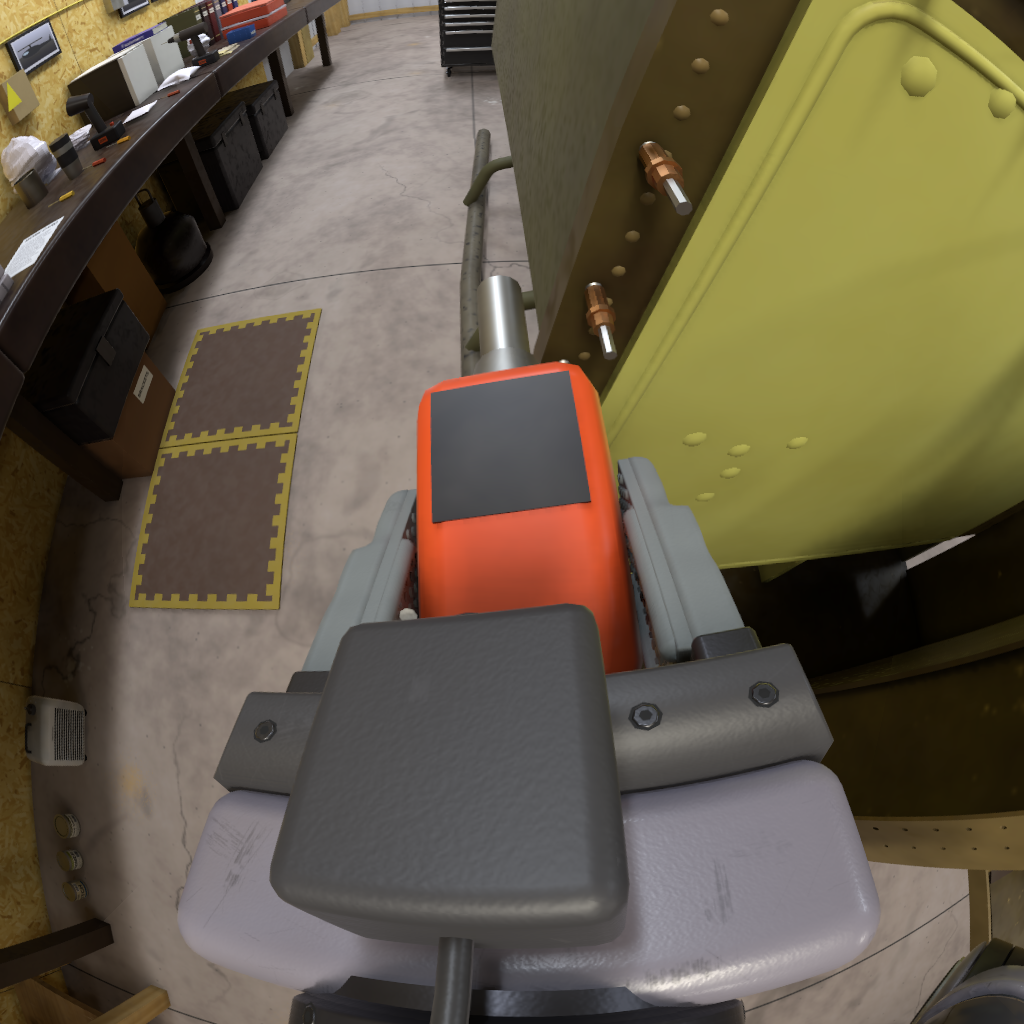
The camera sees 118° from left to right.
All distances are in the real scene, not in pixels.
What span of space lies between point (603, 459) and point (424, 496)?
0.159ft

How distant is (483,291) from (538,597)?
122mm

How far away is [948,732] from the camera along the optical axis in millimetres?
300

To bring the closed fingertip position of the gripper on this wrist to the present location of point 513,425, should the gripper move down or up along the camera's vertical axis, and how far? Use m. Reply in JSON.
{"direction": "up", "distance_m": 0.023}

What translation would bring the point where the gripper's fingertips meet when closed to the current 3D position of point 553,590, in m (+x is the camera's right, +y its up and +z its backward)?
(0.006, -0.019, 0.044)

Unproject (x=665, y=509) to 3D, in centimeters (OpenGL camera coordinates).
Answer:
(3.8, 0.1, -12.0)

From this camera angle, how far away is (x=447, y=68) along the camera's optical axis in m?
2.91

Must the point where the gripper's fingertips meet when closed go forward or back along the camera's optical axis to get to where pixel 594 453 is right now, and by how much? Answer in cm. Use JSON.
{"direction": "back", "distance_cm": 3.0}

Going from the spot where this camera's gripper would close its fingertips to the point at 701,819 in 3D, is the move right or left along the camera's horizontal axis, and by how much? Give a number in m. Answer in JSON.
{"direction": "right", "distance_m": 0.019}

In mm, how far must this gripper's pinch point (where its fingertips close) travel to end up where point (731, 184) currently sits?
160

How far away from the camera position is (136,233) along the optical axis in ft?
5.82

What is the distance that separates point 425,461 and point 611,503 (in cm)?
5.1

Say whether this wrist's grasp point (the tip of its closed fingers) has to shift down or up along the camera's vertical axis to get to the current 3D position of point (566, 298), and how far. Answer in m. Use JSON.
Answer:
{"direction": "up", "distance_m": 0.106}

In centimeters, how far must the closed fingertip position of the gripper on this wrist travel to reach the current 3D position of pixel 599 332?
10.5

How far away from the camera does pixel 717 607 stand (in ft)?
0.29

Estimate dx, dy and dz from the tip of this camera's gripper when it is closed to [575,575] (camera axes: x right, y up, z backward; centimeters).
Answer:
(1.1, -1.5, 4.4)

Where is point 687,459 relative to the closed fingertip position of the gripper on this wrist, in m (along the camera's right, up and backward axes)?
(0.140, 0.043, -0.230)

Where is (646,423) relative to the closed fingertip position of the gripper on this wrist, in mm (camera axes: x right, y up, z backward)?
(90, 61, -176)

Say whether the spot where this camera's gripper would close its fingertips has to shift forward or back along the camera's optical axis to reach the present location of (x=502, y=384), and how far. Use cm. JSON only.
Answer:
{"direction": "back", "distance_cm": 2.2}

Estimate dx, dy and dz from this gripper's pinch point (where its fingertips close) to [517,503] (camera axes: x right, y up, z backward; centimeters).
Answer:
(-0.2, 0.2, 3.6)
